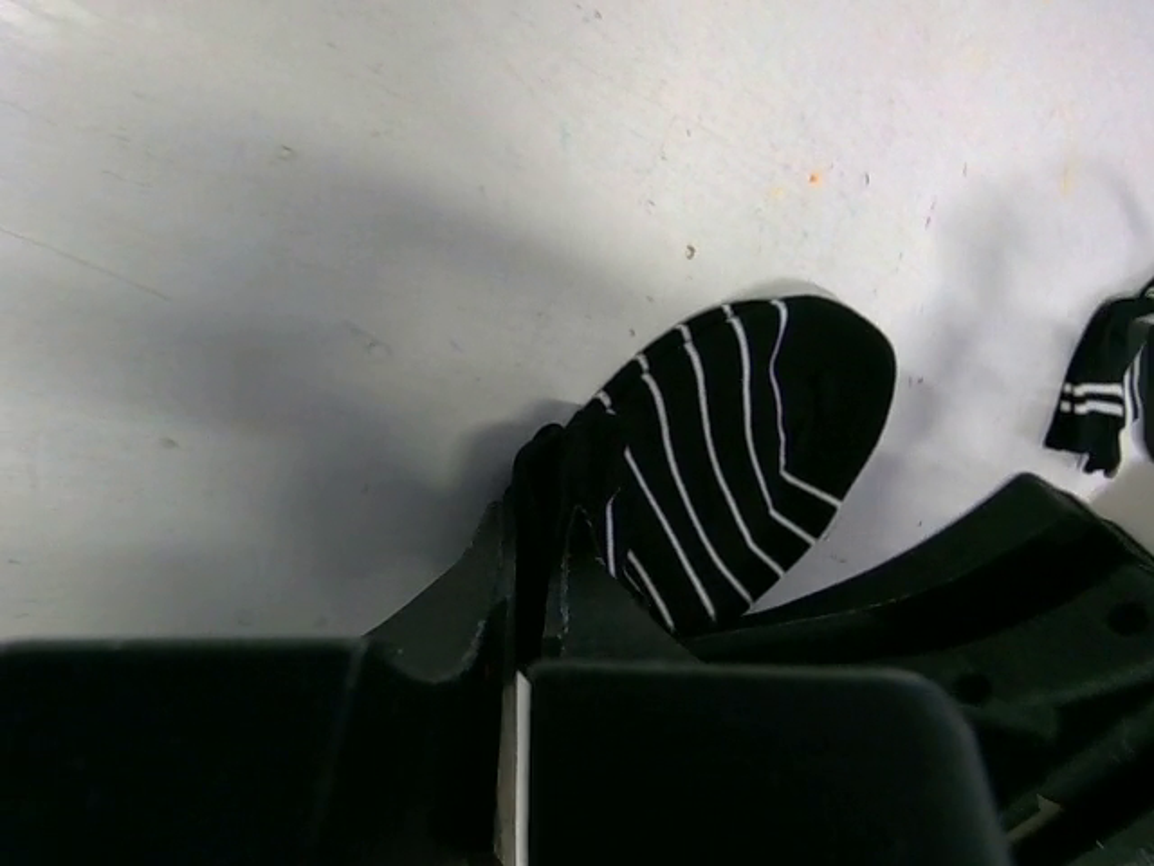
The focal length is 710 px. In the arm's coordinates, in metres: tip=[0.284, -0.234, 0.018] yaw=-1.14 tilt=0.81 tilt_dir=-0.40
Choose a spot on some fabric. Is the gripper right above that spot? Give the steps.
Fabric: at (1100, 401)
Where the gripper would land: (521, 504)
Error right in the picture ≈ 0.302 m
Error up in the picture ≈ -0.029 m (measured parallel to the ground, though from here the point appears above the landing spot)
Picture right, in the arm's axes = (cos(yaw), sin(yaw)) = (cos(-1.14), sin(-1.14)) = (0.418, -0.909)
Picture up, in the arm's axes = (-sin(yaw), cos(yaw)) = (0.909, 0.418)
Move = error right · picture right + error up · picture up = 0.302 · (0.418, -0.909) + (-0.029) · (0.909, 0.418) = (0.100, -0.287) m
Goal = tip + move = (0.284, -0.234) + (0.100, -0.287) = (0.384, -0.521) m
Length of the move = √(0.100² + (-0.287)²) = 0.304 m
Lined up (within 0.02 m)? 0.304 ≥ 0.02, so no
